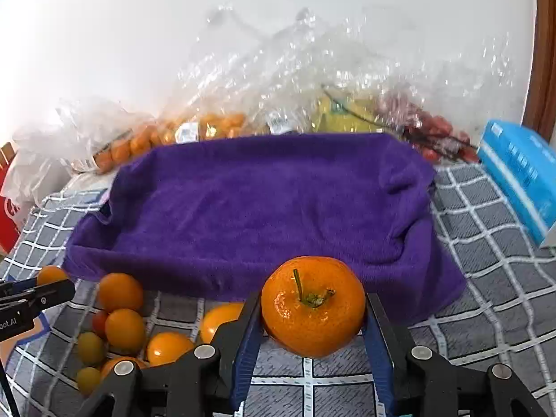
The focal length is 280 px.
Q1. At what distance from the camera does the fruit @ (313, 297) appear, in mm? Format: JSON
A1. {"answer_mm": 91}

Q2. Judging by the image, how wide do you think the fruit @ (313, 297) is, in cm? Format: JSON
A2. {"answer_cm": 3.8}

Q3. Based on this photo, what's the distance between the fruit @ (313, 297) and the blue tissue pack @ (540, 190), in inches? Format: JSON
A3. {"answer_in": 9.6}

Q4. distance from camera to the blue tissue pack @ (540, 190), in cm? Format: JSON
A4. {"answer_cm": 19.3}

